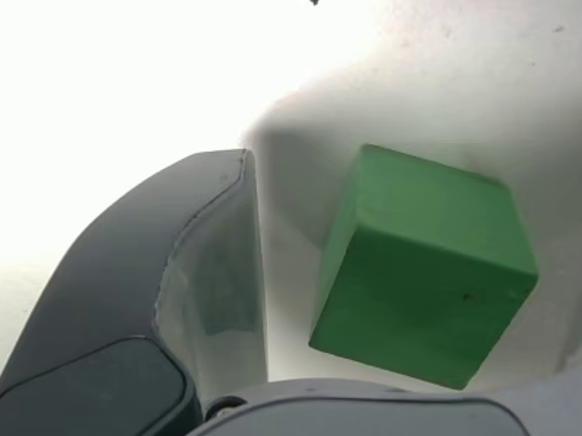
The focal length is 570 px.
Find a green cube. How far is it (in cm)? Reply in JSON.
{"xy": [423, 270], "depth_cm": 12.1}
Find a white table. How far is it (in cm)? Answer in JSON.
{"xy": [6, 34], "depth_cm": 15.6}
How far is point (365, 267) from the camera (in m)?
0.123
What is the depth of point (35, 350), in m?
0.077
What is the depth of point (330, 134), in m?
0.153
